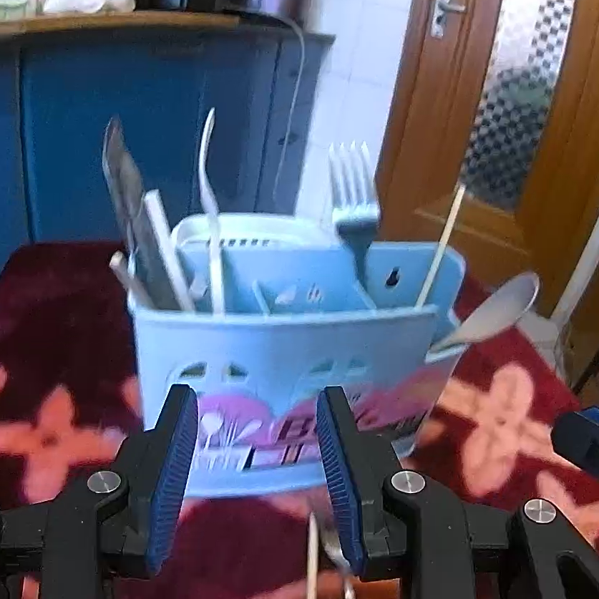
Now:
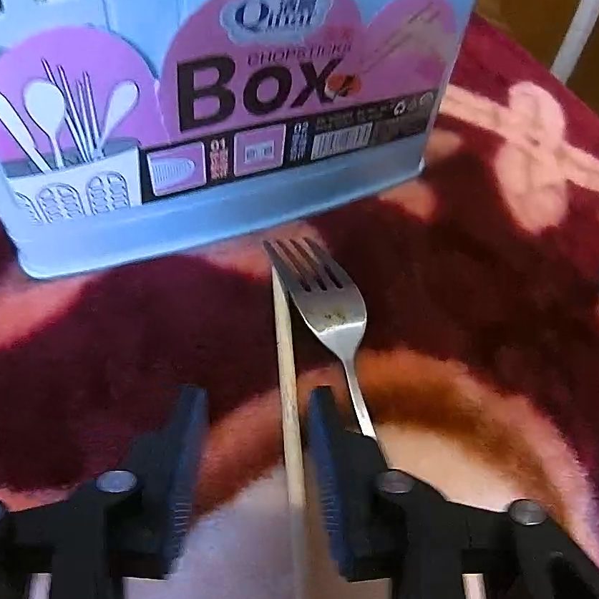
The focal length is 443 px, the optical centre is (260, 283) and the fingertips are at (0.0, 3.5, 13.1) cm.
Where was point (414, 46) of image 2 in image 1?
[412, 397]
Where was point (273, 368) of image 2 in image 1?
[304, 568]
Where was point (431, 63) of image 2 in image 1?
[424, 401]
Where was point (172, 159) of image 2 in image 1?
[267, 452]
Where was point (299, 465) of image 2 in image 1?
out of view
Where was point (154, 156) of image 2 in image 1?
[259, 450]
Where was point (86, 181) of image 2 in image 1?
[216, 456]
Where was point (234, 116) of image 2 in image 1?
[306, 436]
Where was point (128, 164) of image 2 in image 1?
[243, 452]
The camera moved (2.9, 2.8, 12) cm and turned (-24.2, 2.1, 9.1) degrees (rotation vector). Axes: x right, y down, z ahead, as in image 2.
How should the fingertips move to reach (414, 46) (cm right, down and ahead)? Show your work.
Same point in image 1: (412, 397)
Lens distortion: too large to triangulate
Estimated depth ≈ 13.2 cm
Right of the camera ≈ 5.4 cm
Down from the camera ≈ -8.2 cm
From the fingertips = (right, down, depth) - fingertips = (5.4, -8.2, 13.2) - (0.0, 3.5, 13.1) = (5.4, -11.7, 0.1) cm
Between the fingers? no
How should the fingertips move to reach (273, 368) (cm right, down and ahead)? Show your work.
Same point in image 1: (304, 568)
Lens distortion: too large to triangulate
Estimated depth ≈ 13.6 cm
Right of the camera = (x - centre x) · depth / focal length = (273 - 260) · 13.6 / 443 = 0.4 cm
Down from the camera = (y - centre y) · depth / focal length = (368 - 283) · 13.6 / 443 = 2.6 cm
From the fingertips = (right, down, depth) - fingertips = (0.4, 2.6, 13.6) - (0.0, 3.5, 13.1) = (0.4, -0.9, 0.5) cm
Between the fingers? maybe
